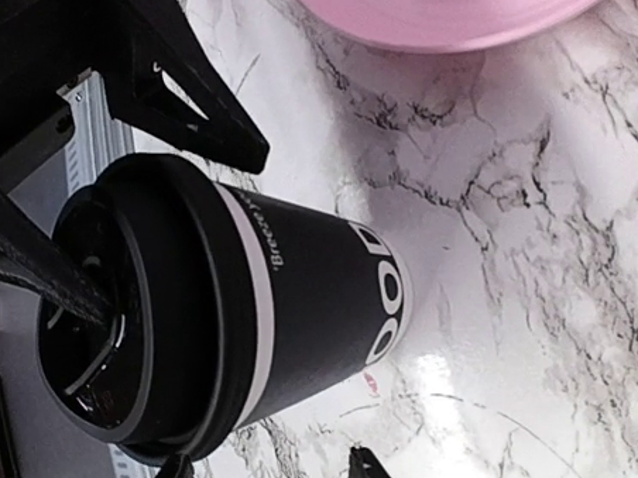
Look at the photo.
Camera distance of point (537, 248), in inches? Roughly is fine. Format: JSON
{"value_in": 7}
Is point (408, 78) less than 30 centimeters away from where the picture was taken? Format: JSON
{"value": true}
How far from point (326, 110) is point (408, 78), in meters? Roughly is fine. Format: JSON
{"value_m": 0.04}
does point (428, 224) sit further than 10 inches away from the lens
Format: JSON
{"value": false}
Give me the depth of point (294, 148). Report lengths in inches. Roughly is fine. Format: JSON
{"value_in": 9}
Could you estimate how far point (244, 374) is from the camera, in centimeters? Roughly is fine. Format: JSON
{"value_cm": 11}
